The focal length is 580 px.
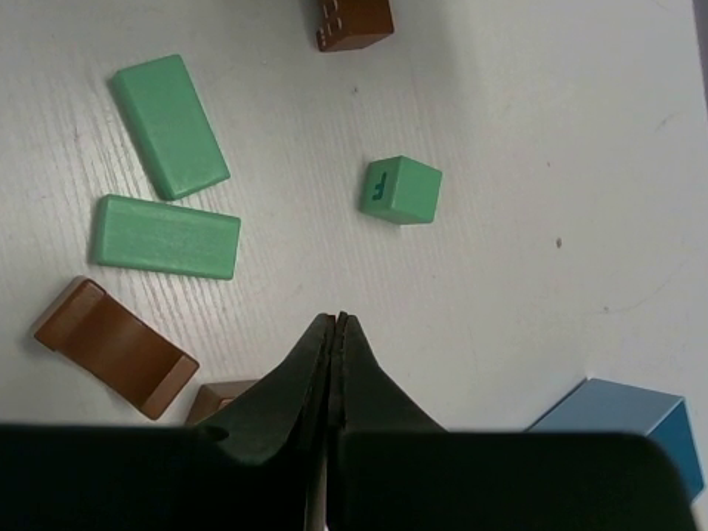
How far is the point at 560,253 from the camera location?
40.8cm

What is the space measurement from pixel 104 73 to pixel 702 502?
23.01 inches

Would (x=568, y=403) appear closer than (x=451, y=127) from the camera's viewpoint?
No

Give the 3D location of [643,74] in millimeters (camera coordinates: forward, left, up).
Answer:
(451, -229, 151)

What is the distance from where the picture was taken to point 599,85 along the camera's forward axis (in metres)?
0.424

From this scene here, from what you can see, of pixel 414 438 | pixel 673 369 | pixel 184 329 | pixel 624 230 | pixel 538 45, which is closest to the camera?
pixel 414 438

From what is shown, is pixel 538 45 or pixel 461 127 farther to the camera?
pixel 538 45

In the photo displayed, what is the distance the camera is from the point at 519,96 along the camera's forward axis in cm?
38.2

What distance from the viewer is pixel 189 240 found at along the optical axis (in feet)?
0.853

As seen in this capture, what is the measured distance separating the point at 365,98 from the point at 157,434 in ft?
1.003

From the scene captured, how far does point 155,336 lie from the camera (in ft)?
0.837

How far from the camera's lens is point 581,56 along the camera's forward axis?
1.353ft

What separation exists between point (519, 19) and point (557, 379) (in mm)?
248

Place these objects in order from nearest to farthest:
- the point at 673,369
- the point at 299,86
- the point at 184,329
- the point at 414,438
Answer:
the point at 414,438 → the point at 184,329 → the point at 299,86 → the point at 673,369

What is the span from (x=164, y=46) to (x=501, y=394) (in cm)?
28.7

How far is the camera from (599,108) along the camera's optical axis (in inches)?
16.73

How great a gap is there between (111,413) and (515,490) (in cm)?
26.1

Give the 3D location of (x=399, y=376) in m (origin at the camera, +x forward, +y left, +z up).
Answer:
(0.339, -0.027, -0.065)

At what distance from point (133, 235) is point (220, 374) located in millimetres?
81

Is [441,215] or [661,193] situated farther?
[661,193]

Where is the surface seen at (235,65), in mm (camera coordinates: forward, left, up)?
(283, 58, 98)

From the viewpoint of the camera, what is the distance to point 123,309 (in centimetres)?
24.6

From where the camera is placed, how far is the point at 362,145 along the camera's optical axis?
322 mm
